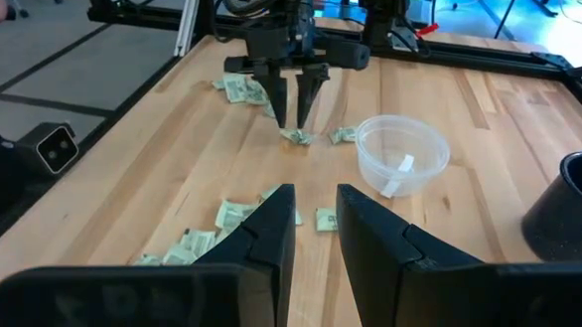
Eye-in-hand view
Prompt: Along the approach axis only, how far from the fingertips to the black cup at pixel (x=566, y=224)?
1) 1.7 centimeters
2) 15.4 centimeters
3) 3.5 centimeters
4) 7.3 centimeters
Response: 2)

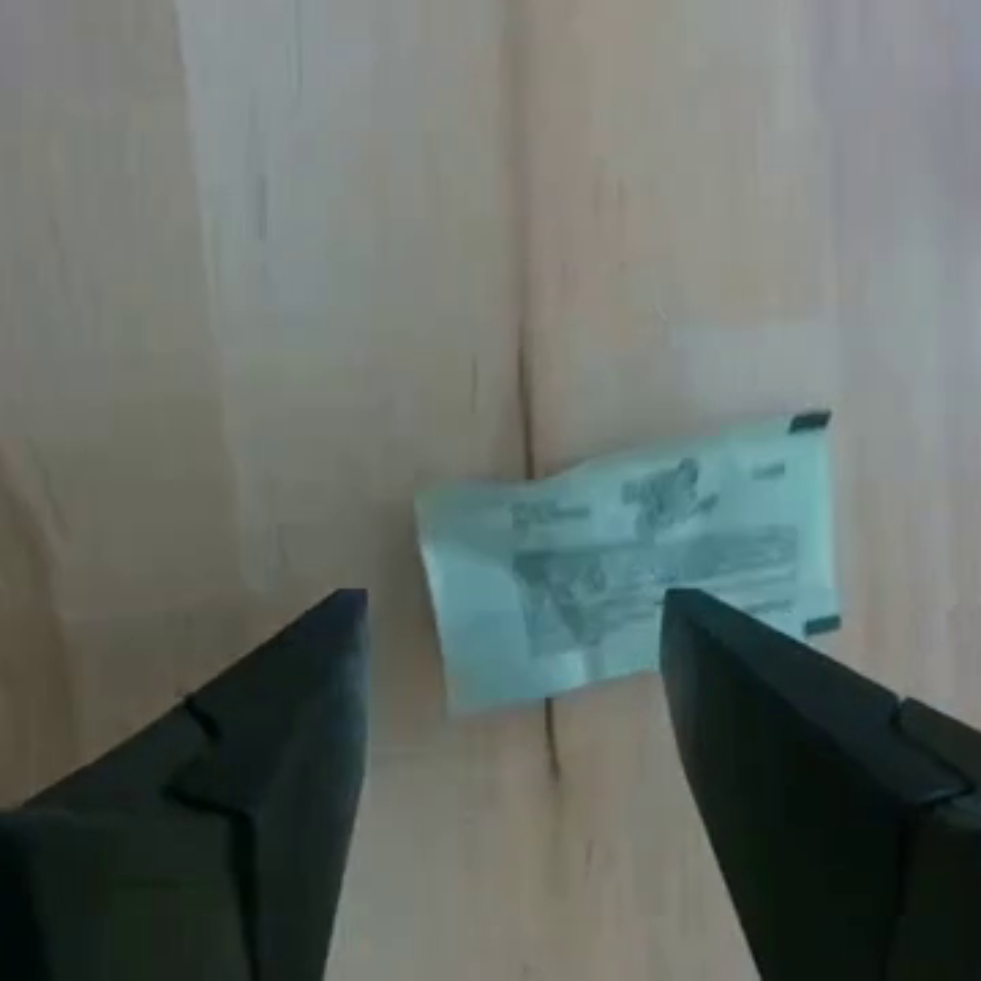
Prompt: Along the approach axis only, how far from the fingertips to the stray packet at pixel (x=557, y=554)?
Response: 1.4 centimeters

